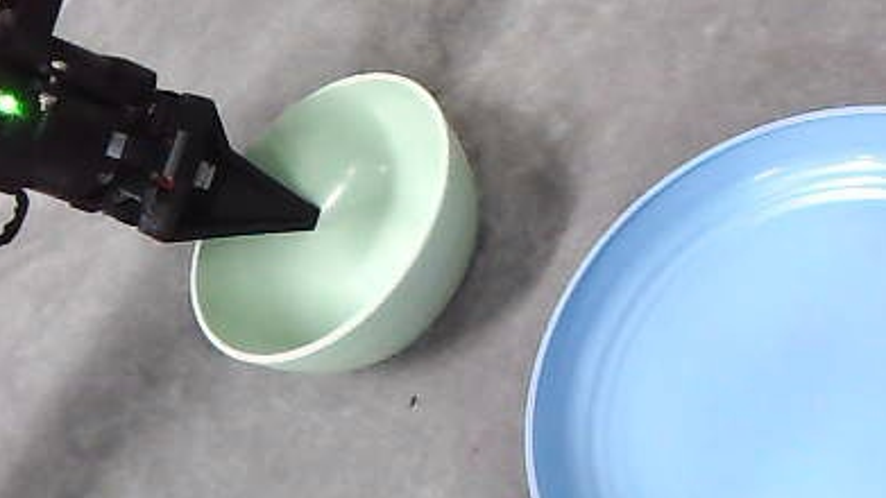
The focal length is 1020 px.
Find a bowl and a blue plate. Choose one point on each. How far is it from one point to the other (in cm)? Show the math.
Bowl: at (334, 297), depth ≈ 46.4 cm
Blue plate: at (841, 392), depth ≈ 33.5 cm
Gap across the image ≈ 20.3 cm
Depth gap = 46.4 − 33.5 = 12.9 cm
Total distance = √(gap across the image² + depth gap²) = √(20.3² + 12.9²) = 24.1 cm
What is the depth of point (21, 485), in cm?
53.3
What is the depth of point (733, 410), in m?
0.349
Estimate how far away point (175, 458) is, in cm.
48.4
